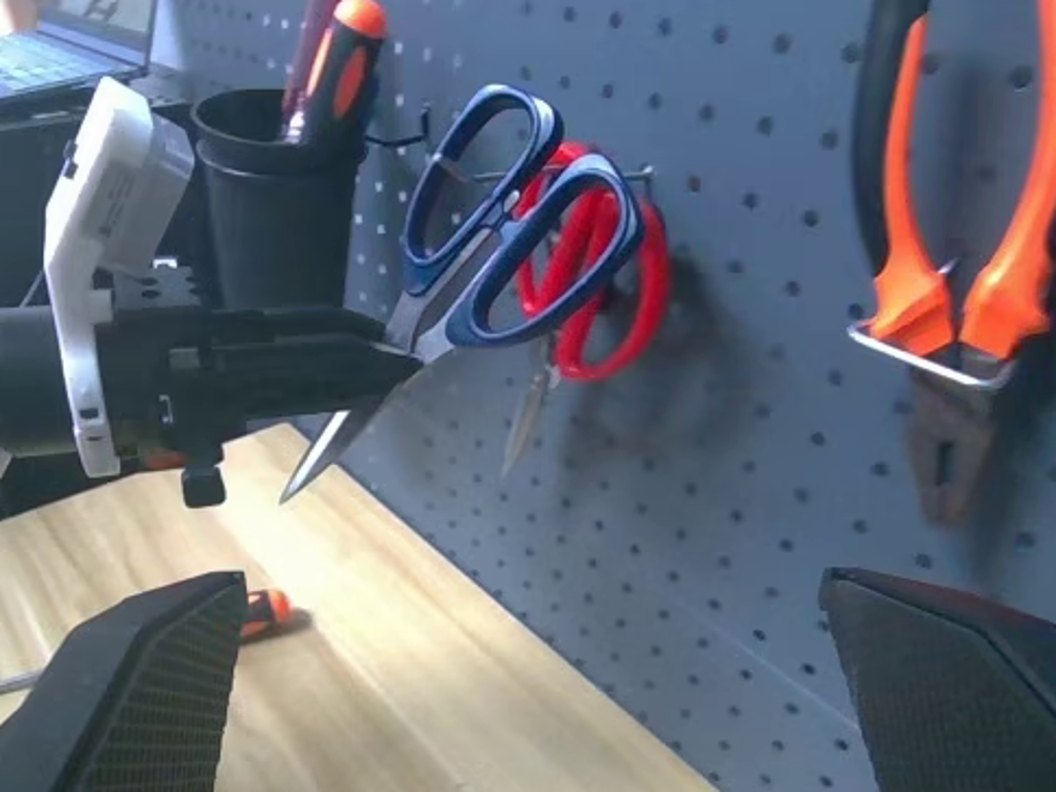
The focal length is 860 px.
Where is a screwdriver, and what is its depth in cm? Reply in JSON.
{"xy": [348, 57], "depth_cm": 34.9}
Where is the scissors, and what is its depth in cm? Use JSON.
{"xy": [452, 282], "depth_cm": 30.4}
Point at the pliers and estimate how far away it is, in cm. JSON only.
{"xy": [963, 369], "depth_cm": 24.3}
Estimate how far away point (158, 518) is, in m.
0.600
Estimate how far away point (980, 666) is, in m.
0.074
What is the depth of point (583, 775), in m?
0.421
